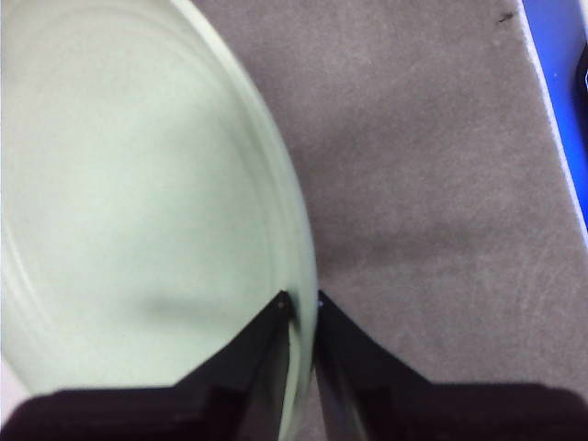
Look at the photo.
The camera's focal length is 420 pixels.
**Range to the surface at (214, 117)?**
0.148 m.

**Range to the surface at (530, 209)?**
0.267 m.

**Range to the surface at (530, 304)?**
0.273 m.

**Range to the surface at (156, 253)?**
0.170 m.

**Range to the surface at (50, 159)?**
0.175 m.

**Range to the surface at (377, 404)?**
0.067 m.

